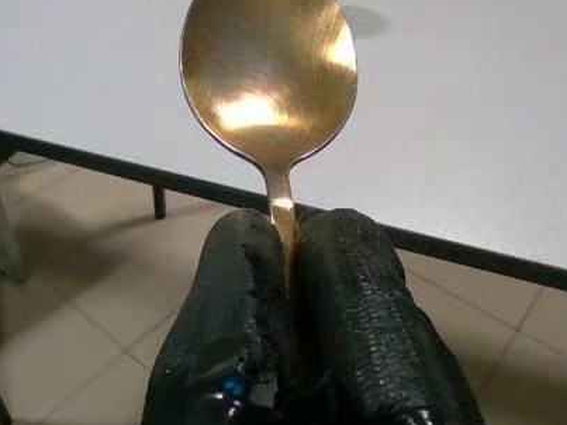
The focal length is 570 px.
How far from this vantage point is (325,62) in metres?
0.128

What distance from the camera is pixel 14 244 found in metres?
1.053

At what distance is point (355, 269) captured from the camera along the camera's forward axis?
3.02 inches

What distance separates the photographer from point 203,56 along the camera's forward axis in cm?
12.3

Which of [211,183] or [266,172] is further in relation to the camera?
[211,183]

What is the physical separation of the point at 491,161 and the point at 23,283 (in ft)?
3.043

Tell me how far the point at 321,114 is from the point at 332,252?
5.0 cm

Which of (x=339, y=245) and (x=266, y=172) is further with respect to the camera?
(x=266, y=172)

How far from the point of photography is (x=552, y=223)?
310 millimetres

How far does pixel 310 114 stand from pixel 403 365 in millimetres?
72

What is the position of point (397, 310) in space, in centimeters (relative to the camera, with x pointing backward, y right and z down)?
(-6.9, 1.3, 1.1)

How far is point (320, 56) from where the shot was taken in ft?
0.419

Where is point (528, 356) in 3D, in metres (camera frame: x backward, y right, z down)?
(-0.985, 0.399, 0.236)

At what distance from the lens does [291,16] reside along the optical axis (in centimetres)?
12.7

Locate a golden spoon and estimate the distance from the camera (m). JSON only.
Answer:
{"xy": [269, 56], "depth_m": 0.126}

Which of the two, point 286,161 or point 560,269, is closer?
point 286,161

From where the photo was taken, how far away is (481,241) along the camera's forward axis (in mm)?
299
